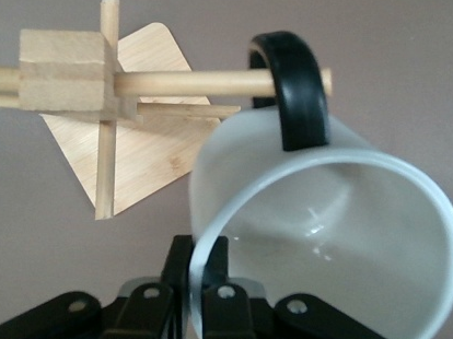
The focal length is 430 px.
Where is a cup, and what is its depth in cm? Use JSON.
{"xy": [325, 217], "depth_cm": 20.3}
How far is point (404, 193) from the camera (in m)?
0.160
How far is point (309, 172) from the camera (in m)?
0.201
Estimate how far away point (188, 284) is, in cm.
13.7
